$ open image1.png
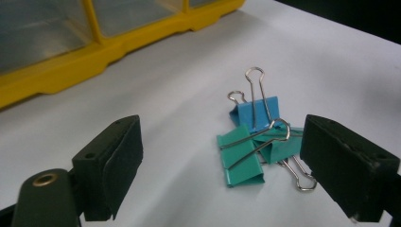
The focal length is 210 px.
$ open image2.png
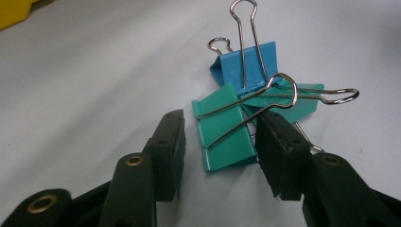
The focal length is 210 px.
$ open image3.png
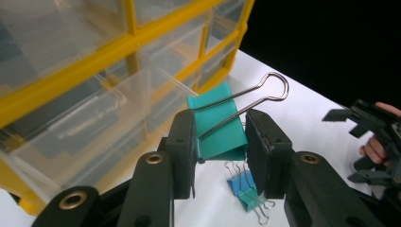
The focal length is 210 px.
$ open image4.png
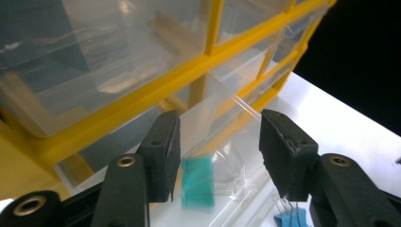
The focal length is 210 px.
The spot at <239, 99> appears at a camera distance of 6.0 in.
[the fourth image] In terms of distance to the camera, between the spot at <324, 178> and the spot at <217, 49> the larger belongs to the spot at <217, 49>.
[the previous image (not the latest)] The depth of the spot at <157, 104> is 9.0 in.
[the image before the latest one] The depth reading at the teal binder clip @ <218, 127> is 3.7 in.
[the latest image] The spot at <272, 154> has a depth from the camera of 3.5 in.
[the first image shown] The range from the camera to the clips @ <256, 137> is 6.4 in.
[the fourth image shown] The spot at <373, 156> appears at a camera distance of 15.0 in.
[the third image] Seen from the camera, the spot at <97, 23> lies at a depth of 5.9 in.
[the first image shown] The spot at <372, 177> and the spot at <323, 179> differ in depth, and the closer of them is the spot at <372, 177>.
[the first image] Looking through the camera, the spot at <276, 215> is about 5.4 in away.
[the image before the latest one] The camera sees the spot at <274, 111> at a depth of 17.3 in.
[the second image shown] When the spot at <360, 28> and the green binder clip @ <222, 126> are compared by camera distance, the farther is the spot at <360, 28>.
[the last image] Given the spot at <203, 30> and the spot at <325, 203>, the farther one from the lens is the spot at <203, 30>.
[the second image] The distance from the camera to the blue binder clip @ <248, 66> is 5.1 in.
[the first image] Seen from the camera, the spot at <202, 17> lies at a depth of 11.1 in.
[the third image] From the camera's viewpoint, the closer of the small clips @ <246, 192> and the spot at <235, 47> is the small clips @ <246, 192>.
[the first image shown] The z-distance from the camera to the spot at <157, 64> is 9.0 in.
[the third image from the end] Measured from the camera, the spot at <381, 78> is 6.3 in away.
